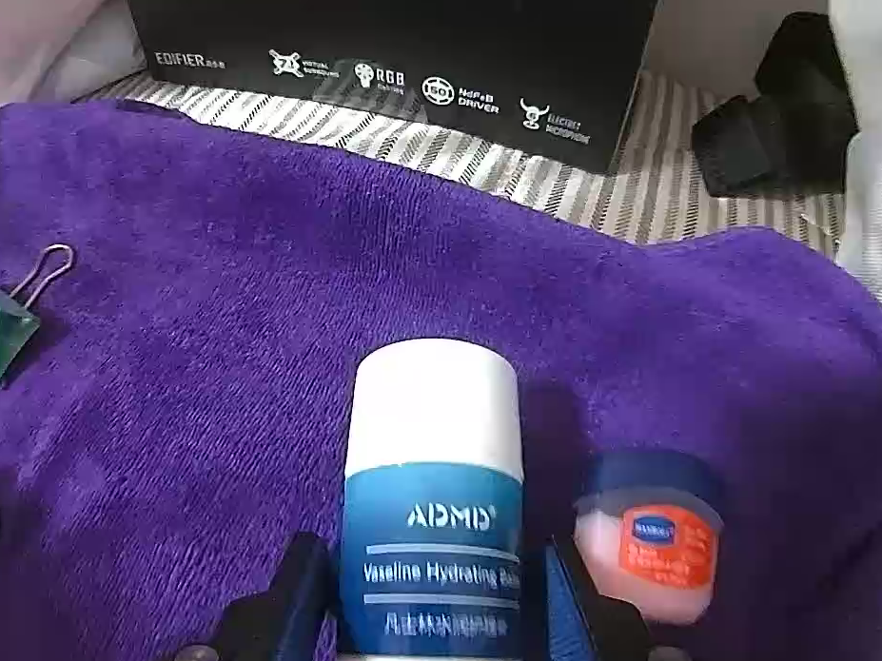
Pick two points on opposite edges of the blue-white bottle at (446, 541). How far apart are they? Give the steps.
True size ~ 3.3 cm
Edges: (341, 539), (519, 543)
Size in the image = sqrt((519 - 341)**2 + (543 - 539)**2) = 178 px
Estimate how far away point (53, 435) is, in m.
0.141
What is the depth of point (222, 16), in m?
0.180
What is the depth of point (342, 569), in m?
0.105
